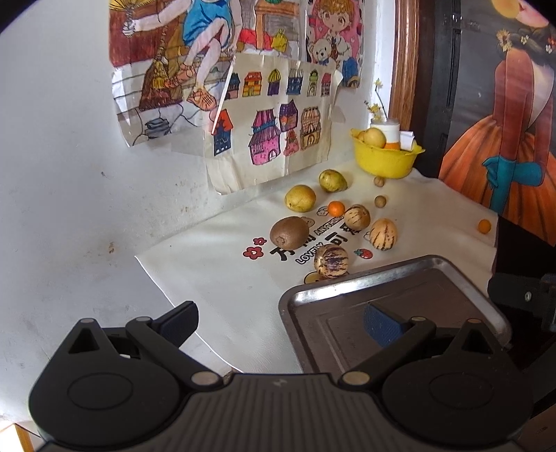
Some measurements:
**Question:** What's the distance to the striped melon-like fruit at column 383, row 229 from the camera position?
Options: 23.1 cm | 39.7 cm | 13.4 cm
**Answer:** 39.7 cm

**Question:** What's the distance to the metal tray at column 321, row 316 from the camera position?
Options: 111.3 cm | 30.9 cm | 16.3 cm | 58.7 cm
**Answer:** 30.9 cm

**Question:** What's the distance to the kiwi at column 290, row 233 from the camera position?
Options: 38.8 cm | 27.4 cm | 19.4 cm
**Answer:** 38.8 cm

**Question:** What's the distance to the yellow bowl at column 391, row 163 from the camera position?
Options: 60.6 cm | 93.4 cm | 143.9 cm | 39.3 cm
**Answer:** 60.6 cm

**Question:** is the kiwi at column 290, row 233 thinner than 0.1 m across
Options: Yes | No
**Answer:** Yes

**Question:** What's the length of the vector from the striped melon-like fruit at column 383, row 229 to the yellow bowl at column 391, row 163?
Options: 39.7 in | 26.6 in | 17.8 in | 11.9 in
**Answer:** 11.9 in

